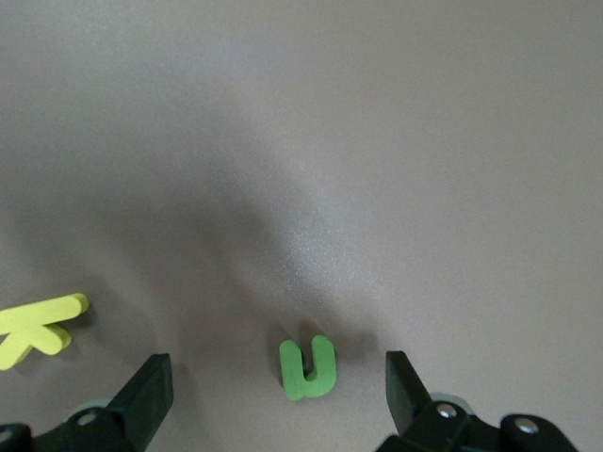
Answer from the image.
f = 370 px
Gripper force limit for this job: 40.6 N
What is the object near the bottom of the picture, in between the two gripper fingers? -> It is a green piece shaped like the letter U.
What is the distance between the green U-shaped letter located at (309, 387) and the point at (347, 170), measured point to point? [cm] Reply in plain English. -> In the real scene, the green U-shaped letter located at (309, 387) and the point at (347, 170) are separated by 9.6 centimeters, point to point.
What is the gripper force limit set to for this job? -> The gripper force limit is 40.6 N.
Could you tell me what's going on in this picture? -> Two black gripper fingers reach in from the bottom over a plain grey surface holding a green U-shaped letter and a yellow letter-like piece at the left edge.
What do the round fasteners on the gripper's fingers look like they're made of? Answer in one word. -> Metal
